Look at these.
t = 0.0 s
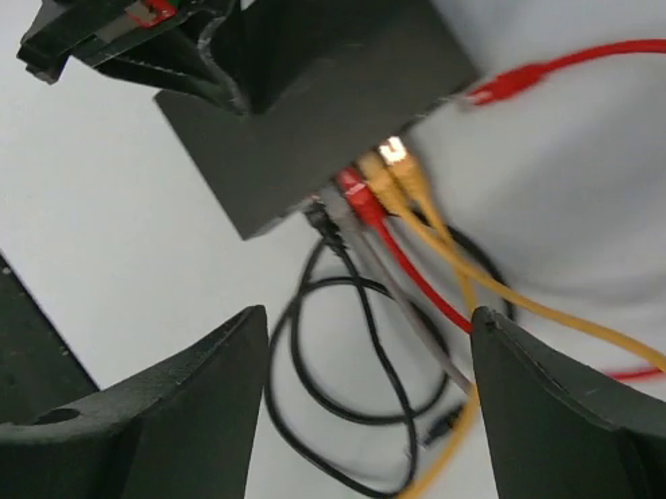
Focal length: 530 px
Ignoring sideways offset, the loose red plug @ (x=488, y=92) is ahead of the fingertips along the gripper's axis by 14.8 cm.
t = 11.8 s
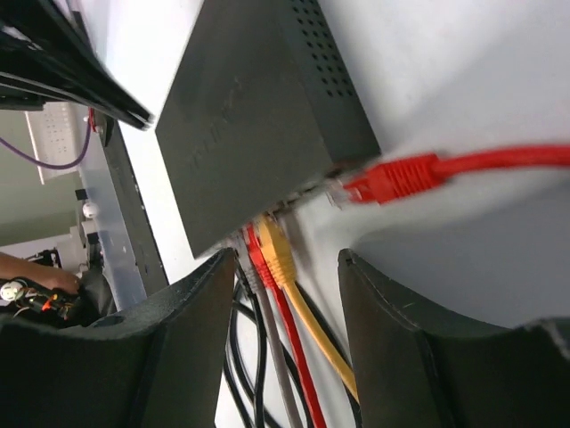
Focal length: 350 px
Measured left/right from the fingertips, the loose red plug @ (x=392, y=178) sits 3.5 cm to the right.
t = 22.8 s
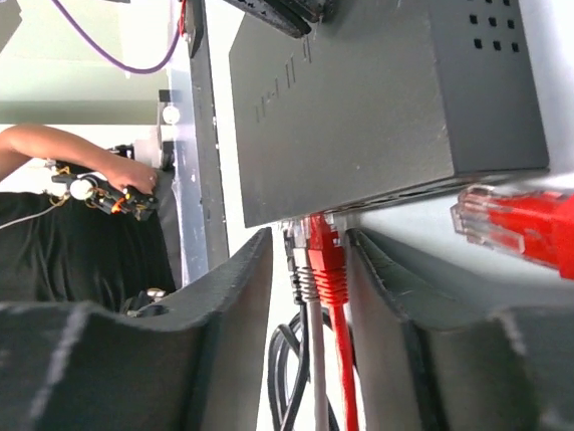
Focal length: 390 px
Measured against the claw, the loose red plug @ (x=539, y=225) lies right.
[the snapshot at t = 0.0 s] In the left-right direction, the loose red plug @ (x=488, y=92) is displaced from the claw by 5.9 cm to the right.
